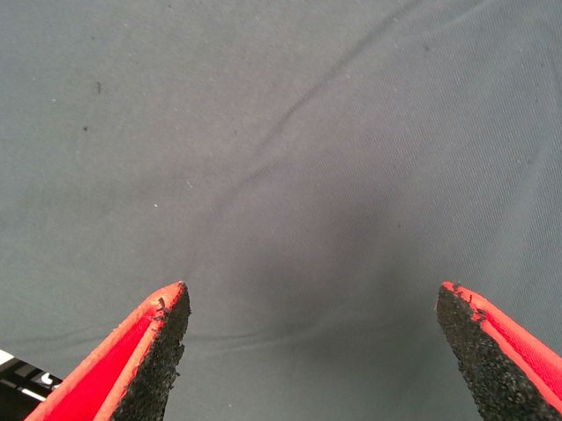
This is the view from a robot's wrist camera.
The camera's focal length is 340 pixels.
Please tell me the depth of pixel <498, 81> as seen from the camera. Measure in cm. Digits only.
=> 17.2
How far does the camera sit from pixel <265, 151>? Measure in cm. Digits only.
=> 18.3
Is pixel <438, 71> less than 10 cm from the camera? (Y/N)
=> N
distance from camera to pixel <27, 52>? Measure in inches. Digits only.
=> 7.0
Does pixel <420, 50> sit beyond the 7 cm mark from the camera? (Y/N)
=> Y
